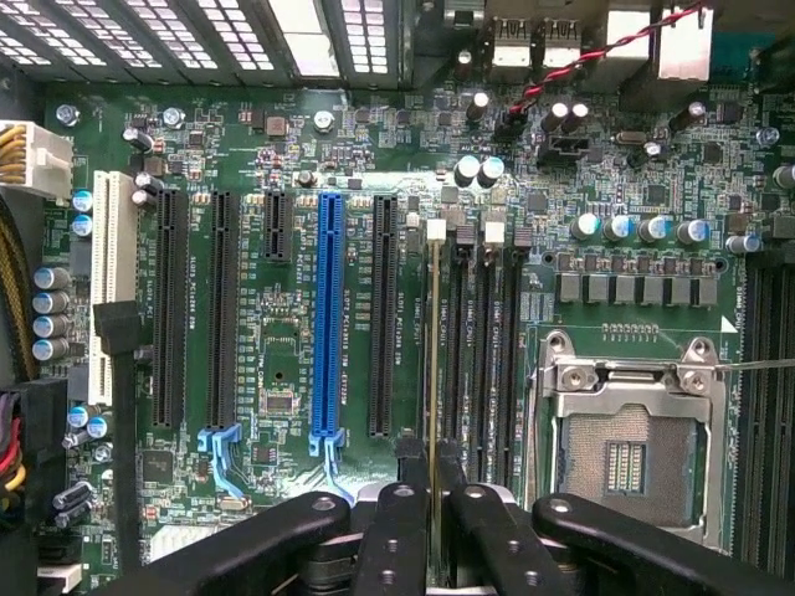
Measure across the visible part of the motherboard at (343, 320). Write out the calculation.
Actual size ≈ 26.3 cm
Edges: (69, 323), (742, 316)
Size in pixels = √((742 − 69)² + (323 − 316)²) = 673 px
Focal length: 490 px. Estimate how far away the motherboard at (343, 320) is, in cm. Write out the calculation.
Distance from the camera = focal length × actual size / size in pixels = 490 × 26.3 / 673 = 19.1 cm
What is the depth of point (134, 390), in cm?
17.9
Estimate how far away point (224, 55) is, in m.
0.166
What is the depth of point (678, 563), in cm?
8.0
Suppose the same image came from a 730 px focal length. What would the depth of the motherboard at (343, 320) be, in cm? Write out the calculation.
Distance from the camera = focal length × actual size / size in pixels = 730 × 26.3 / 673 = 28.5 cm
